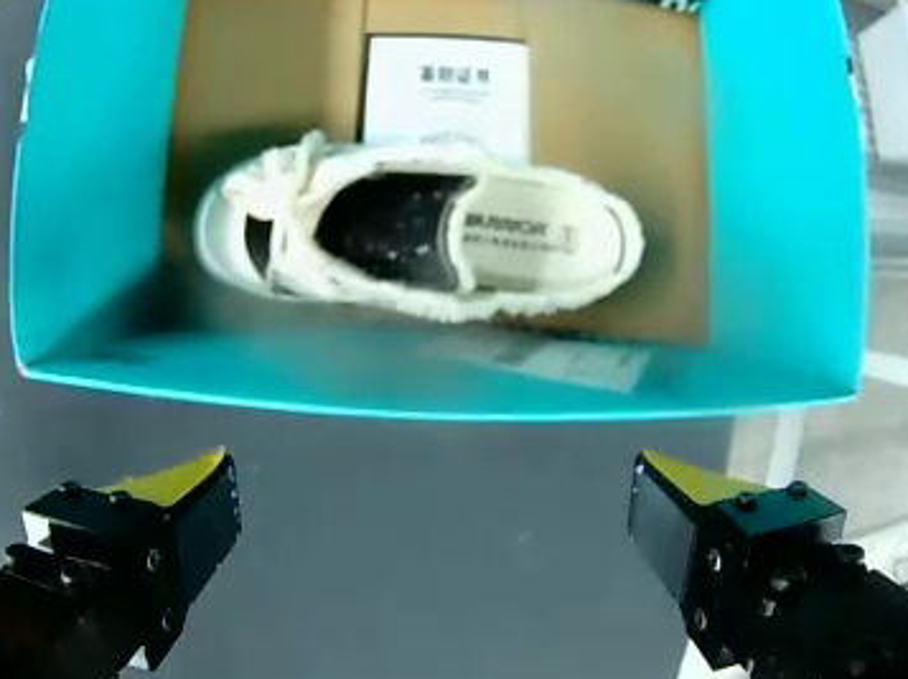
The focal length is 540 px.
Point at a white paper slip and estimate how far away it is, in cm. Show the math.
Pixel: (428, 85)
Endpoints: (365, 92), (527, 102)
Span in pixels = √((527 − 365)² + (102 − 92)²) = 162 px
Real span ≈ 11.0 cm
Depth = focal length × real span ÷ span in pixels = 540 × 11.0 ÷ 162 = 36.7 cm
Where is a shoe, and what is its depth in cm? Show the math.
Pixel: (441, 230)
Endpoints: (408, 314), (432, 140)
Span in pixels = √((432 − 408)² + (314 − 140)²) = 176 px
Real span ≈ 8.7 cm
Depth = focal length × real span ÷ span in pixels = 540 × 8.7 ÷ 176 = 26.7 cm
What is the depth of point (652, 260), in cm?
34.3
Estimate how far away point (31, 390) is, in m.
0.349
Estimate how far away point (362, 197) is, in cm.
27.9
